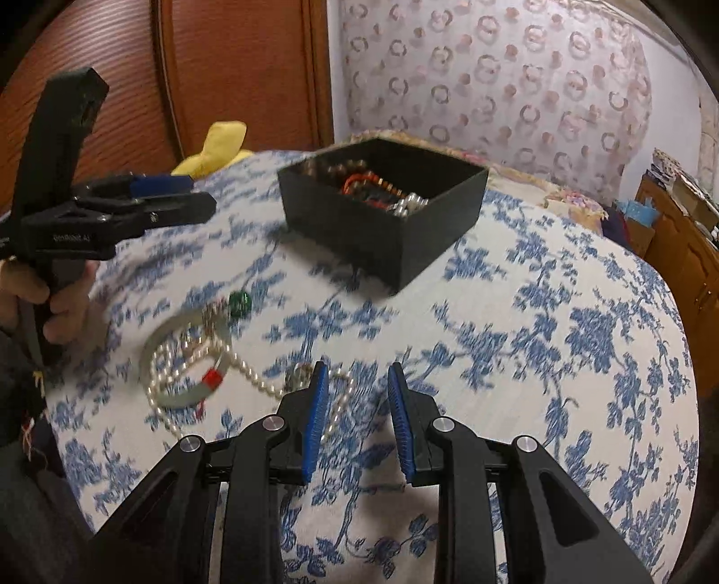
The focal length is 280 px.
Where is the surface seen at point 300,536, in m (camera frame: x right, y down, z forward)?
(-0.025, 0.103, 0.087)

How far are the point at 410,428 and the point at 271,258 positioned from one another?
0.579ft

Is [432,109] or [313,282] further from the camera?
[432,109]

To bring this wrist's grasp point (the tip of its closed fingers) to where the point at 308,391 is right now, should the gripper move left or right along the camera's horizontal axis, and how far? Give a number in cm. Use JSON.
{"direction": "left", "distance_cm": 1.9}

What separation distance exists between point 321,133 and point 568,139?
1.639m

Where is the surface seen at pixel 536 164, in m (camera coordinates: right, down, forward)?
(1.271, -0.989, 1.484)

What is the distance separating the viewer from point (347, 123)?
199.2cm

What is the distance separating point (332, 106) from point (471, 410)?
2.380 m

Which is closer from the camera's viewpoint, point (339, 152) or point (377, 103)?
point (339, 152)

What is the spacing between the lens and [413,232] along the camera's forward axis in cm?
15.3

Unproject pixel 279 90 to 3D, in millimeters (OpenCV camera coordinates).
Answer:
(-331, -900, 879)

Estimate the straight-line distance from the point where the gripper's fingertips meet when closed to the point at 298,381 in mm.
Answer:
35

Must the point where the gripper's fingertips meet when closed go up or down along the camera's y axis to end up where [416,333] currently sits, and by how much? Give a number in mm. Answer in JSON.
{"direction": "up", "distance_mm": 19}

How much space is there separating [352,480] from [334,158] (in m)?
0.250

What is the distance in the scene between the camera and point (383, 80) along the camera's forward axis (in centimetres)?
159.4

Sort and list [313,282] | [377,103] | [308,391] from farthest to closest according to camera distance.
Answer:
[377,103] → [313,282] → [308,391]

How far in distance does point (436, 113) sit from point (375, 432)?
2.156 metres

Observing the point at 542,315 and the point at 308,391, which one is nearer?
the point at 308,391

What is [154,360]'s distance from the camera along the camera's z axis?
0.147 m

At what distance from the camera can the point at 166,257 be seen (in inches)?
8.98

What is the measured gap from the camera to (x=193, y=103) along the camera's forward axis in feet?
1.967

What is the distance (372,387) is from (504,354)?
0.265 ft

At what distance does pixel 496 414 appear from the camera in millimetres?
122

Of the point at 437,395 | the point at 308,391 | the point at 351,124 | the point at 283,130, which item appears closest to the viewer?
the point at 308,391

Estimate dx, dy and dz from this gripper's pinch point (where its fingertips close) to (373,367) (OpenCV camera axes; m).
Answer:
(0.007, -0.002, 0.017)

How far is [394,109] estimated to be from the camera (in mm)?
1741

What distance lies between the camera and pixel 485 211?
0.836ft
